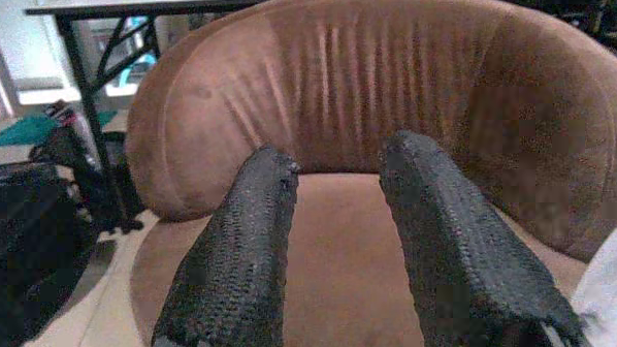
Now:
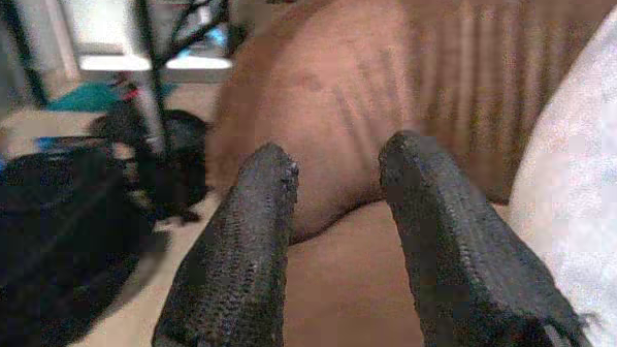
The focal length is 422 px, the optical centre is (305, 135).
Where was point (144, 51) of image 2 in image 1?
[77, 82]
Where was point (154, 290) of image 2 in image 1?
[101, 291]
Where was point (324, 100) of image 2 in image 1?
[215, 104]
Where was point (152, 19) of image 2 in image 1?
[83, 53]
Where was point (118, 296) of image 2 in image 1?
[68, 298]
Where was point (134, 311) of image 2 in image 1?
[83, 308]
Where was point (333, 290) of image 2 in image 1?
hidden
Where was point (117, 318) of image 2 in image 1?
[67, 316]
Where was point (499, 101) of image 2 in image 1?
[352, 95]
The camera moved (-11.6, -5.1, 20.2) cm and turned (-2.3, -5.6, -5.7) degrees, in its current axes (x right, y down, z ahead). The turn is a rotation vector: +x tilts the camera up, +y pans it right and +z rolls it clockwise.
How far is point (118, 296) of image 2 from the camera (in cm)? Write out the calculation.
Same point in image 1: (68, 298)
Lens distortion: small
Without the rotation = (68, 298) rotated by (2.3, 5.6, 5.7) degrees = (109, 251)
Shift in y = 251 - 296 = -45 px
Pixels from centre = 251 - 135 = 116 px
Depth = (focal length * move down - pixels from centre * move ahead) / shift = (422 * (-5.1) - 116 * 20.2) / (-45) = (-2152.2 - 2343.2) / (-45) = -4495.4 / (-45) = 99.9 cm
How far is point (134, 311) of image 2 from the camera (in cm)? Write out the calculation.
Same point in image 1: (83, 308)
Lens distortion: small
Without the rotation = (83, 308) rotated by (2.3, 5.6, 5.7) degrees = (122, 262)
Shift in y = 262 - 311 = -49 px
Pixels from centre = 262 - 135 = 127 px
Depth = (focal length * move down - pixels from centre * move ahead) / shift = (422 * (-5.1) - 127 * 20.2) / (-49) = (-2152.2 - 2565.4) / (-49) = -4717.6 / (-49) = 96.3 cm
